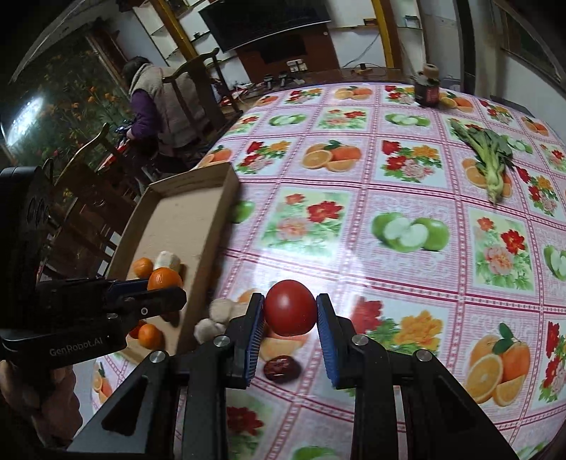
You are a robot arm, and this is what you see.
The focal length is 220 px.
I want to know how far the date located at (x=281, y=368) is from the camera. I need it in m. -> 0.162 m
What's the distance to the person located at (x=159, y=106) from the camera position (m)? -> 0.887 m
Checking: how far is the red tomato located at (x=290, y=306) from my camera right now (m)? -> 0.104 m
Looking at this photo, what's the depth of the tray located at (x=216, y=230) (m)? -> 0.265 m
